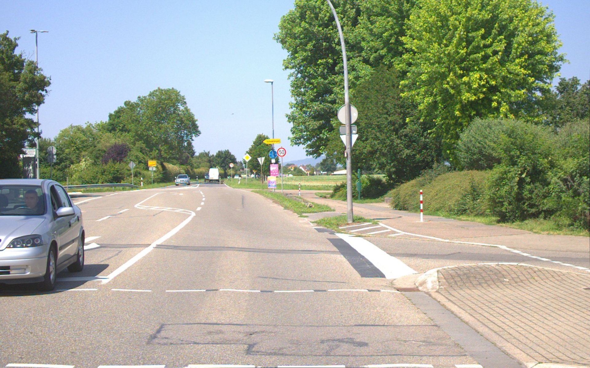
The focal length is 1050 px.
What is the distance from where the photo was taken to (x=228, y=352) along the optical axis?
8.67 m

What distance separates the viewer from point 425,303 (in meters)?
12.2

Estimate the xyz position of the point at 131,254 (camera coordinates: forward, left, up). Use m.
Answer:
(18.58, 2.84, -1.31)

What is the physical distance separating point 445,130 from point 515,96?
174 inches

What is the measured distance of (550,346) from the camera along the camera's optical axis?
905cm

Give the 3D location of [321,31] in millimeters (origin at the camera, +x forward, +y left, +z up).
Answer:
(67684, -1833, 9520)

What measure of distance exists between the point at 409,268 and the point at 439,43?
3940cm

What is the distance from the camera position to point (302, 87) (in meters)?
70.4

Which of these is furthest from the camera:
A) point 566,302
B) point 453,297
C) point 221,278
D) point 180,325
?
point 221,278

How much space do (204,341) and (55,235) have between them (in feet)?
13.8

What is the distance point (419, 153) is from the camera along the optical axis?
5638 centimetres

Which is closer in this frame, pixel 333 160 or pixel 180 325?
pixel 180 325

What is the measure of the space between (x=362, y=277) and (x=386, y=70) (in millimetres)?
44947

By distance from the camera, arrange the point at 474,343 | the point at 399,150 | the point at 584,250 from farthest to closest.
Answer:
the point at 399,150 → the point at 584,250 → the point at 474,343

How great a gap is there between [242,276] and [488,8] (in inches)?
1579

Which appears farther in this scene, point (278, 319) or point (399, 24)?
point (399, 24)

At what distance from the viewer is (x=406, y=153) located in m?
57.7

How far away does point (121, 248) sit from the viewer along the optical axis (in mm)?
20681

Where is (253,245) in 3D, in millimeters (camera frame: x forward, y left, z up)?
(21332, 795, -1317)

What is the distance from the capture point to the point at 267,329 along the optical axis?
33.4 ft

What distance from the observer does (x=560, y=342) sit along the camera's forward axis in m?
9.31

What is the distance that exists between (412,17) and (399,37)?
1.43 m

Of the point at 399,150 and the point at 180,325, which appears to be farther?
the point at 399,150
